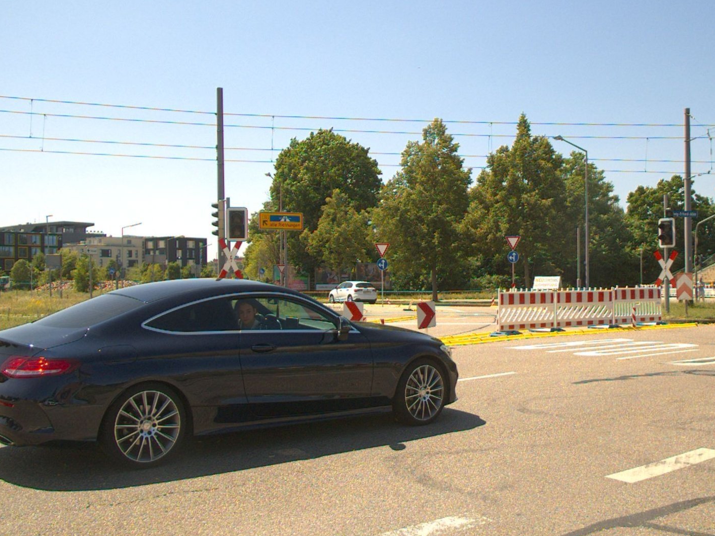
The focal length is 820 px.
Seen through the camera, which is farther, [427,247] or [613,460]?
[427,247]

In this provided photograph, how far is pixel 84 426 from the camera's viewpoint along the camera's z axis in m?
6.17

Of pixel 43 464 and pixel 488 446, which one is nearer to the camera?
pixel 43 464

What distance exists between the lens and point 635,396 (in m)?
9.65

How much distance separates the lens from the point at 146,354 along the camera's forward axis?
20.7 feet

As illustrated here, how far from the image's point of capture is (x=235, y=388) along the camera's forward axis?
679cm

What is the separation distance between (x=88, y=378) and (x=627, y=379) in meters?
7.90

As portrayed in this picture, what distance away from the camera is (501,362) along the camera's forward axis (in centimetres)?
1366

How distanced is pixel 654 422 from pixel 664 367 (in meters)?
5.01

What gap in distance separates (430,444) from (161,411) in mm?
2358

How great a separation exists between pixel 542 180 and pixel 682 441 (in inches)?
1919

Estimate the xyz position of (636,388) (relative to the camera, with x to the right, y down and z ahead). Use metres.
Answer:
(3.60, 1.49, 10.38)

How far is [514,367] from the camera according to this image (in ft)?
41.9

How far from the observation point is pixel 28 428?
5.90 metres

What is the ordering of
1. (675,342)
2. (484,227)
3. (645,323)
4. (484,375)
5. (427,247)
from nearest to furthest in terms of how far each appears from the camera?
(484,375) → (675,342) → (645,323) → (484,227) → (427,247)

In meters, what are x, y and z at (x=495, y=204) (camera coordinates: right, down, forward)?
(9.59, -4.22, 56.50)

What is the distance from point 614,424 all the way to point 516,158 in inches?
1941

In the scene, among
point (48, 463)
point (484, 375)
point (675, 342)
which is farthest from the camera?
point (675, 342)

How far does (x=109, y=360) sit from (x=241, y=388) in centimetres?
112

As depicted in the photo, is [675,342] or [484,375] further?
[675,342]

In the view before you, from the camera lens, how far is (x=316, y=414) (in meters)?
7.38

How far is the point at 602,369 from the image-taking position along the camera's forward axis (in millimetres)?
12536

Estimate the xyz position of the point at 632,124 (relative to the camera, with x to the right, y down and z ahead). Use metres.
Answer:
(10.31, -5.14, 30.08)
